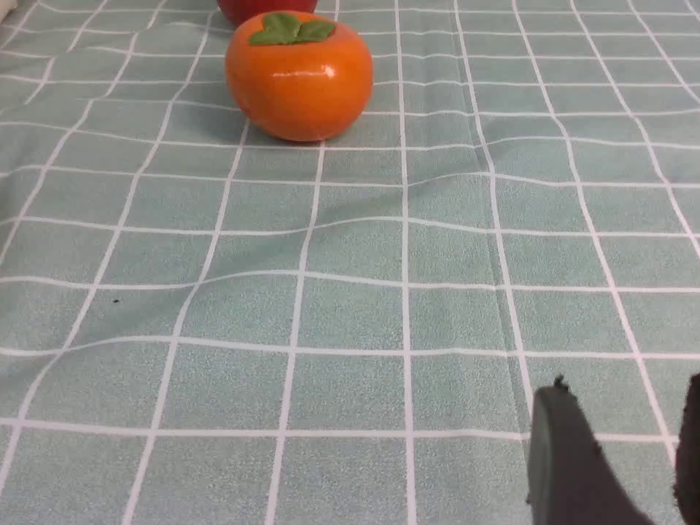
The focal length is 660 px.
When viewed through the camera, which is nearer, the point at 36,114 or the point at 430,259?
the point at 430,259

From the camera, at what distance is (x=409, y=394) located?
0.257m

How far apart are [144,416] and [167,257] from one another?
0.299ft

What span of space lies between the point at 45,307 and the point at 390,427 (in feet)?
0.536

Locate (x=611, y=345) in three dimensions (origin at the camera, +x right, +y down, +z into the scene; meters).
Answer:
(0.109, 0.034, 0.272)

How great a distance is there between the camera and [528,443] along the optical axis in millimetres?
240

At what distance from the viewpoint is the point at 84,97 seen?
42.9 centimetres

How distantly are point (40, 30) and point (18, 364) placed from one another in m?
0.339

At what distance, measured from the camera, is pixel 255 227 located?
1.100 ft

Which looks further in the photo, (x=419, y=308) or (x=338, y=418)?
(x=419, y=308)

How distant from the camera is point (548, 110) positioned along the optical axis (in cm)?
40.4

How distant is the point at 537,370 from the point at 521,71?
25.1 centimetres

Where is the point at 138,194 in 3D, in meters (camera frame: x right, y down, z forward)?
(-0.111, -0.036, 0.354)

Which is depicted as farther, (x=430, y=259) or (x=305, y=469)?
(x=430, y=259)

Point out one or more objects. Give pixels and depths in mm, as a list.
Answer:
- orange persimmon (298, 73): 354 mm

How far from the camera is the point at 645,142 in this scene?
374 mm

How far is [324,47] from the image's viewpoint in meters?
0.358

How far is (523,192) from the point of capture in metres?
0.347
